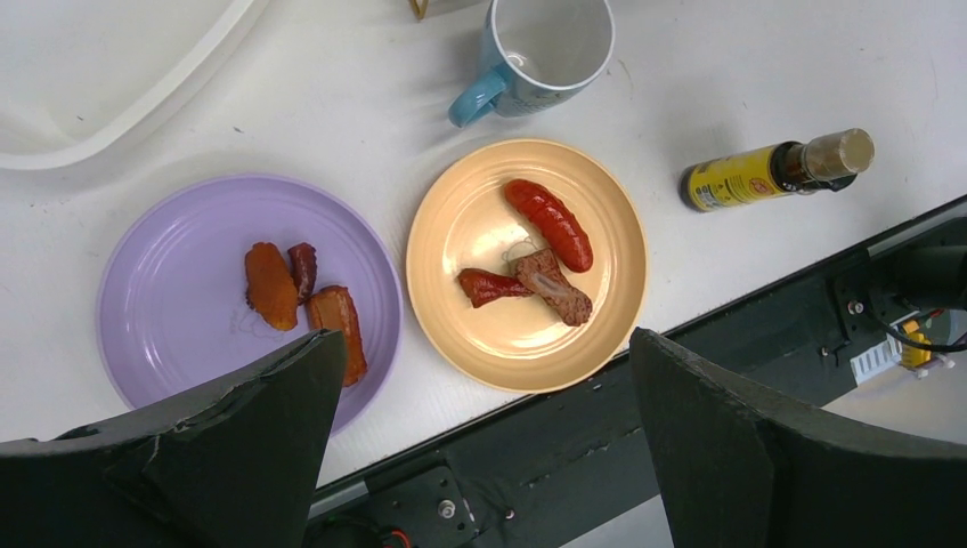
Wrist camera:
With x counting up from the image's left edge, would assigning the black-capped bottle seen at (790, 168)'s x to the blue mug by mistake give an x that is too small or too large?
Too large
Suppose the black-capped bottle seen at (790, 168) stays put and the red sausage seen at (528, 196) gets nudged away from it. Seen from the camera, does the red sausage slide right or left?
Left
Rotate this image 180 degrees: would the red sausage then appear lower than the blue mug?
No
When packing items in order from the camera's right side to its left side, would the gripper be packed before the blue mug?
No
